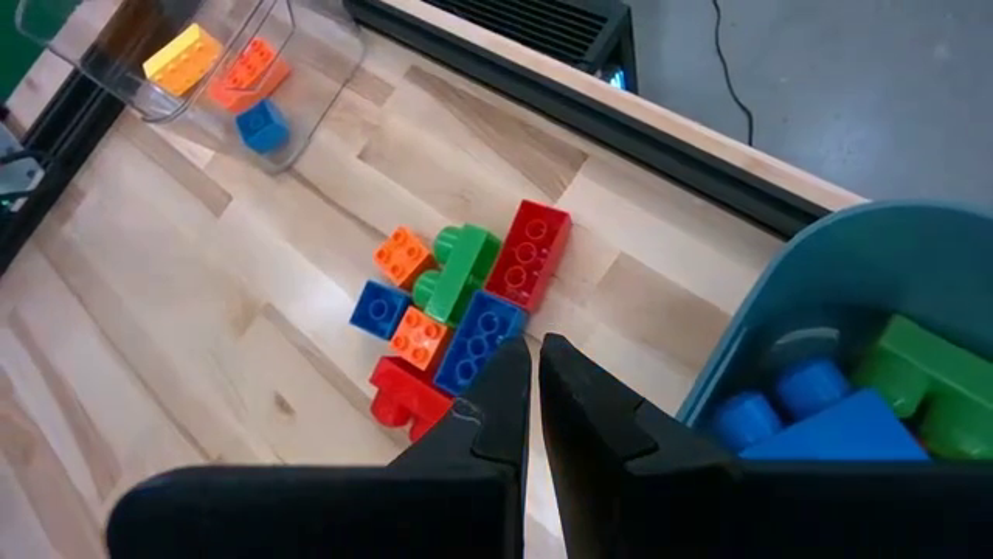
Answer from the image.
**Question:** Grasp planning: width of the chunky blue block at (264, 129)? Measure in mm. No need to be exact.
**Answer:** around 37 millimetres

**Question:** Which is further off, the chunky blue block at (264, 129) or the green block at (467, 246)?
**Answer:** the chunky blue block

